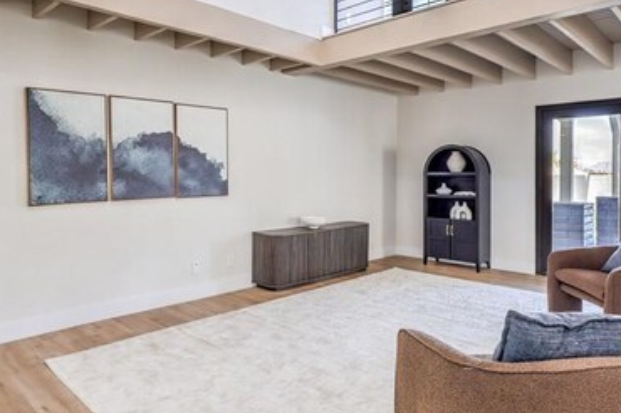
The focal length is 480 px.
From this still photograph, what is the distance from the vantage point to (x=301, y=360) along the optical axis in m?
3.17

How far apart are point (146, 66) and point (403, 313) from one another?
3.25 metres

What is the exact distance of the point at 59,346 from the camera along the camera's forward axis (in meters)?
3.50

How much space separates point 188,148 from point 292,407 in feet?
9.71

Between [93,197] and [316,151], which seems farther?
[316,151]

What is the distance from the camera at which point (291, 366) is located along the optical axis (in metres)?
3.06

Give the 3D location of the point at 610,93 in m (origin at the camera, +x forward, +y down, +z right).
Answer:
(5.27, -1.26, 3.33)

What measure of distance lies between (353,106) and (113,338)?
172 inches

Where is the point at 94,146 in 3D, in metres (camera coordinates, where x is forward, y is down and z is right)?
(4.07, -0.51, -1.83)

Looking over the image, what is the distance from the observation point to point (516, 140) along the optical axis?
6.03 metres

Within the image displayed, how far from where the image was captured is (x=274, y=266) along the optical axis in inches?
199

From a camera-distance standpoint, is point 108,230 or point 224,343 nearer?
point 224,343

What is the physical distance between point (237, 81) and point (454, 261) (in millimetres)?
3663

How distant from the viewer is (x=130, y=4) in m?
3.60

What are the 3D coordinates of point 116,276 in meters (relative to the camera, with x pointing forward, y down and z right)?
(4.28, 0.62, -1.74)

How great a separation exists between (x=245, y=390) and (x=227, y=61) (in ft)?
11.6

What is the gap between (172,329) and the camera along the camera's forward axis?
3815 mm

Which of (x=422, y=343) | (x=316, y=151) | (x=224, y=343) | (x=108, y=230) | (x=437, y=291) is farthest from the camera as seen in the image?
(x=316, y=151)

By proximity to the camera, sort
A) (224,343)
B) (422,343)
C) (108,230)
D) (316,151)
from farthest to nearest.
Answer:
(316,151) > (108,230) > (224,343) > (422,343)

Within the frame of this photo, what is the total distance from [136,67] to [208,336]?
8.20ft

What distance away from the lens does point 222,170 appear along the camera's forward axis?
16.5 ft

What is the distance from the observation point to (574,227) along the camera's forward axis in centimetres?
563
